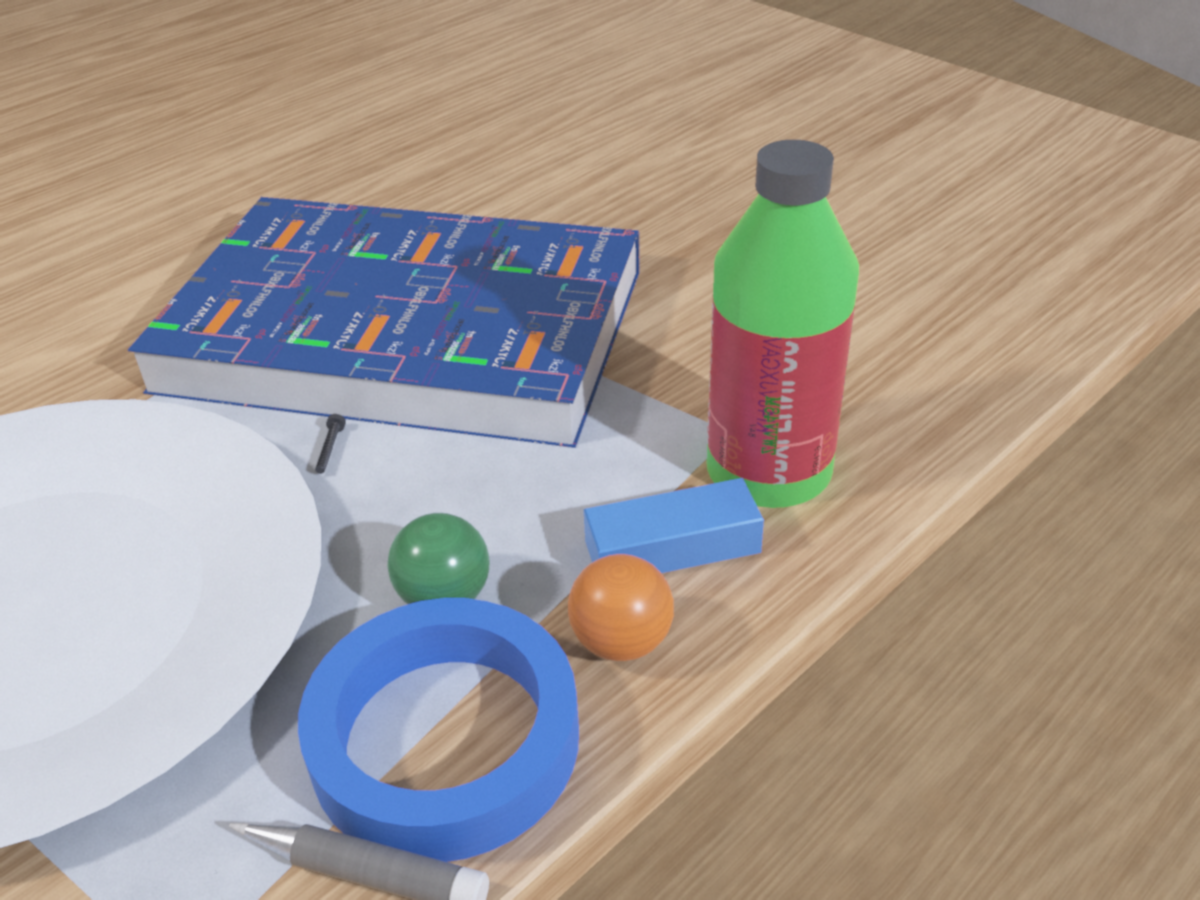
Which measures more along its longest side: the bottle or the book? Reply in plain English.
Probably the book.

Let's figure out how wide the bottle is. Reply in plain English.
Around 5.8 centimetres across.

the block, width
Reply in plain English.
Probably around 3.3 centimetres.

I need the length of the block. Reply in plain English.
7.7 centimetres, roughly.

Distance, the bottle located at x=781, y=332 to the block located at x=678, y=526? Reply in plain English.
Looks like 9.4 centimetres.

